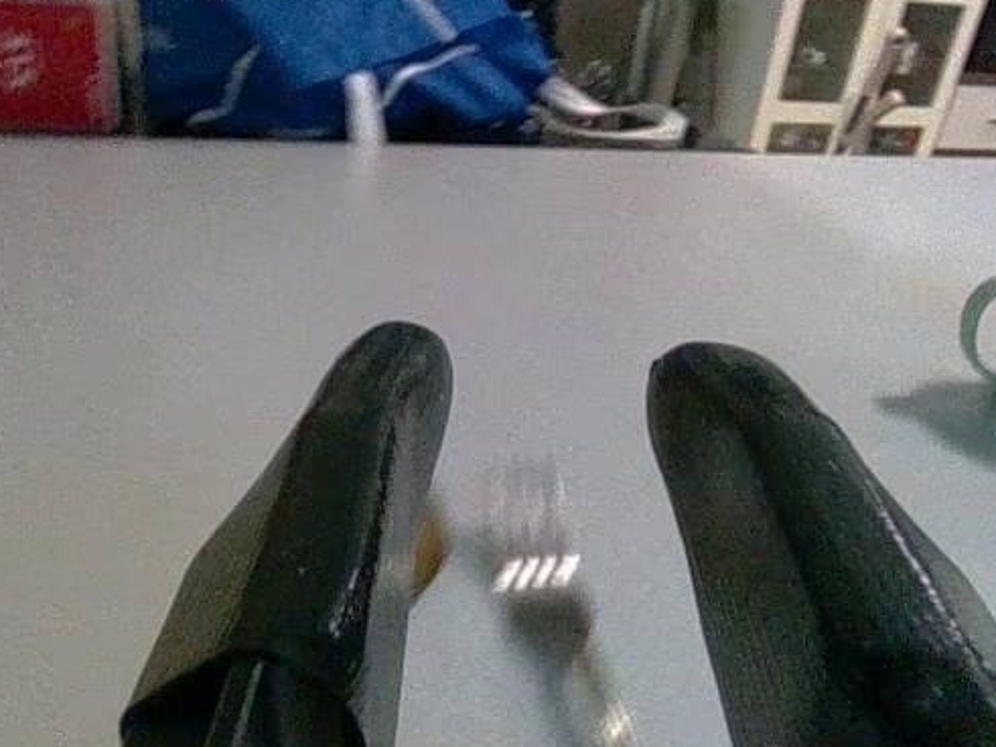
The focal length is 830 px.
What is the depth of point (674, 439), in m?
0.098
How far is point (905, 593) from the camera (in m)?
0.060
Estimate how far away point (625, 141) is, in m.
0.775
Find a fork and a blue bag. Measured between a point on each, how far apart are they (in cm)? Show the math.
Fork: at (540, 589), depth: about 24.9 cm
Blue bag: at (246, 51), depth: about 68.8 cm
Gap across the image: about 36.8 cm
Depth gap = 68.8 - 24.9 = 43.9 cm
Total distance = sqrt(gap across the image^2 + depth gap^2) = sqrt(36.8^2 + 43.9^2) = 57.3 cm
